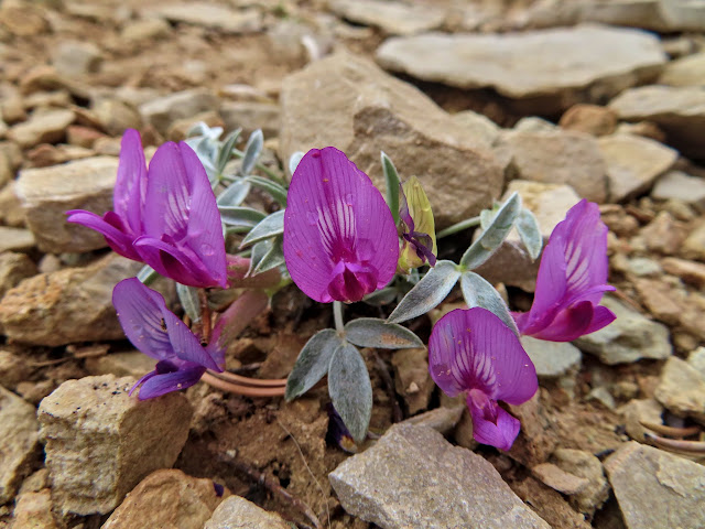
Prompt: What distance is the purple flower at x=164, y=215 from the camera at?
1: 0.7 inches
2: 0.3 inches
3: 1.4 inches
4: 3.0 inches
Response: 4

Prompt: How long is it, the purple flower at x=164, y=215?
Response: 0.7 inches

Prompt: Let's figure out how wide the tan rock at x=107, y=440 is.
1: 0.7 inches
2: 1.2 inches
Response: 1

Prompt: How far is the tan rock at x=107, y=440 from me, looking through this camera?
1: 1.3 inches
2: 0.3 inches
3: 0.6 inches
4: 2.8 inches
Response: 4

Prompt: Not the length, the width: how wide is the silvery-green leaf at x=350, y=389?
Response: 0.2 inches

Prompt: Could you tell me the width of the purple flower at x=164, y=215?
Response: 0.5 inches

Prompt: How wide do my fingers need to spread to hold the dark pink flower at x=337, y=229?
Response: 0.4 inches

Prompt: What's the end-to-end length of the rock at x=531, y=63?
1: 1.4 inches
2: 2.6 inches
Response: 2

